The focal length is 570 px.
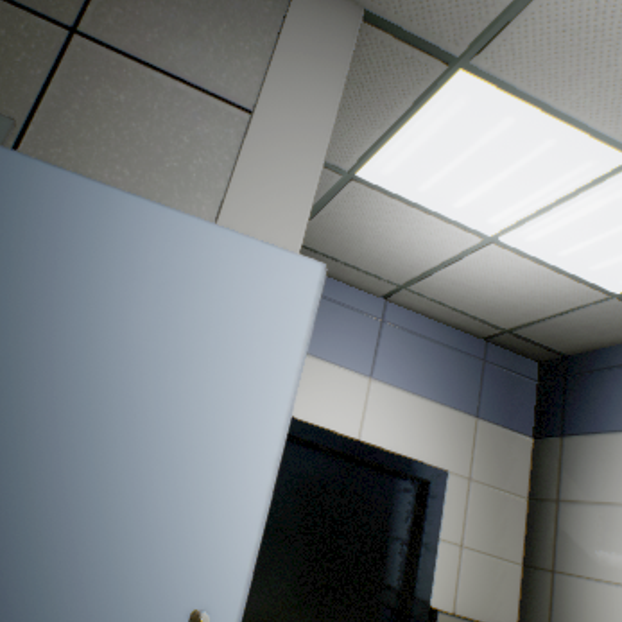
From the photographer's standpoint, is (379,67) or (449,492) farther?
(449,492)

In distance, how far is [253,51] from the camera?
208 centimetres

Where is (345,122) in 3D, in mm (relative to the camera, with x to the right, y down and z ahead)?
(160, -975, 2966)

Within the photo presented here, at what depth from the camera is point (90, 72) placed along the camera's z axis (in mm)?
1788

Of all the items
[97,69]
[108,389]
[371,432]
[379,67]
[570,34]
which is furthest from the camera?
[371,432]

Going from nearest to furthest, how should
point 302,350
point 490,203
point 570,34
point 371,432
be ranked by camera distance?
point 302,350 < point 570,34 < point 490,203 < point 371,432

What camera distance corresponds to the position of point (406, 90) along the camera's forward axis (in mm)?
2689

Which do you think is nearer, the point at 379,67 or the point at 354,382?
the point at 379,67

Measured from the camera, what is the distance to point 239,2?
2113 mm

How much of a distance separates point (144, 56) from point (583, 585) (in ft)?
14.1

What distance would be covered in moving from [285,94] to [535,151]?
1442 millimetres

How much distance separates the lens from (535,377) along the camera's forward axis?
526 centimetres

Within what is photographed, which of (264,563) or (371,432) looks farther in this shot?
(371,432)

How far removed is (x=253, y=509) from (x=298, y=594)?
295 centimetres

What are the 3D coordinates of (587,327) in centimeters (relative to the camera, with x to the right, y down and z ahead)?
(200, 11, 449)

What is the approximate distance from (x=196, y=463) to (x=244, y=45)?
150 cm

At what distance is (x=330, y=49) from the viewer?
7.19 ft

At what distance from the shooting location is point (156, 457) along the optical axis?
4.62 feet

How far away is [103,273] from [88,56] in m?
0.82

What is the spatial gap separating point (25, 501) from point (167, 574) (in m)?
0.37

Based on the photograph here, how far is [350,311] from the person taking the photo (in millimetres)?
4667

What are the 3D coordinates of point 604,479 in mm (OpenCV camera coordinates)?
(2034, 1177, 4322)

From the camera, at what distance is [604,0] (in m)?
2.13
